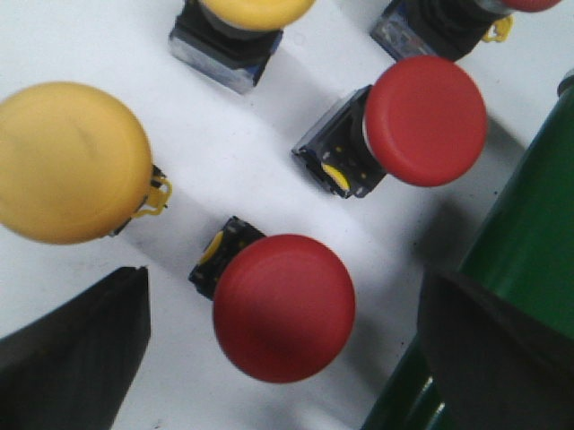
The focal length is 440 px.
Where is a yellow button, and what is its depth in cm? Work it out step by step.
Position in the image: (76, 154)
Opposite edges: (76, 83), (76, 242)
Apparent size = 242 − 83 = 159 px
Physical size ≈ 3.7 cm
Distance = focal length × physical size ÷ apparent size = 440 × 3.7 ÷ 159 = 10.2 cm
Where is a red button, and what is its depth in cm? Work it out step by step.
Position in the image: (283, 299)
Opposite edges: (284, 235), (284, 382)
Apparent size = 382 − 235 = 147 px
Physical size ≈ 3.8 cm
Distance = focal length × physical size ÷ apparent size = 440 × 3.8 ÷ 147 = 11.4 cm
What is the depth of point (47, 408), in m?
0.07
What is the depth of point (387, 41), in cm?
19.9
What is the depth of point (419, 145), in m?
0.12
